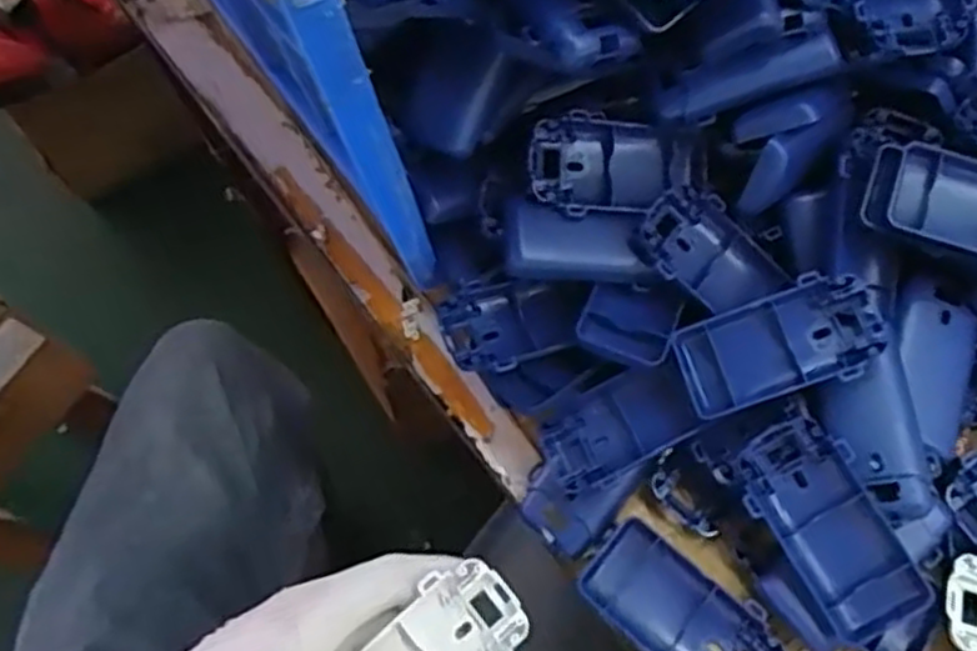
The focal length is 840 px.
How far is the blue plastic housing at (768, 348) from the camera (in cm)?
40.7
